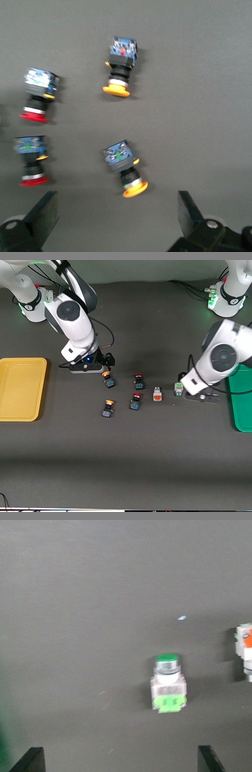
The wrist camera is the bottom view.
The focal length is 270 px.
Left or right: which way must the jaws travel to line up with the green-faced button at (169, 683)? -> right
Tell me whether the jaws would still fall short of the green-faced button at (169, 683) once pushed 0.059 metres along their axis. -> yes
